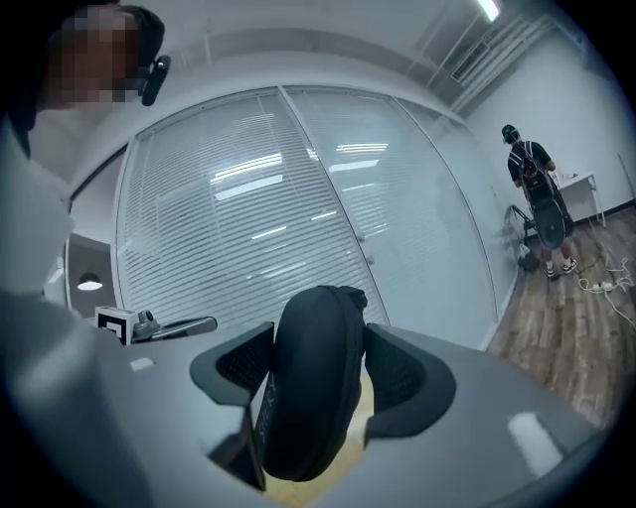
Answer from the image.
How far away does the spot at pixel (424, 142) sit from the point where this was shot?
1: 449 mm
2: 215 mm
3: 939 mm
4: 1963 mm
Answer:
3
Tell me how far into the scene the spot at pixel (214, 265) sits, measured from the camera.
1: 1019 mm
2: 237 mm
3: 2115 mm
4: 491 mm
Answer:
4
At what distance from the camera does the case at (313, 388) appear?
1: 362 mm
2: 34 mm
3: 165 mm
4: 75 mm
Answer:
4
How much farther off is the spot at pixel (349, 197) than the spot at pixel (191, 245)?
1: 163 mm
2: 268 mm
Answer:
1
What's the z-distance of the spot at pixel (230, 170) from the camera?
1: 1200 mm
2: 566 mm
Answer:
2
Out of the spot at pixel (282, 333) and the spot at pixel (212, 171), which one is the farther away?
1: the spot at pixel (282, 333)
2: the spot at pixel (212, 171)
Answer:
2
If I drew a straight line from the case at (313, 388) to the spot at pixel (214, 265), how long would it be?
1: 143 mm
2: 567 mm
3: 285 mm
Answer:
2
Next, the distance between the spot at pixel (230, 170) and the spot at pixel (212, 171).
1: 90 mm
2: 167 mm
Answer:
1
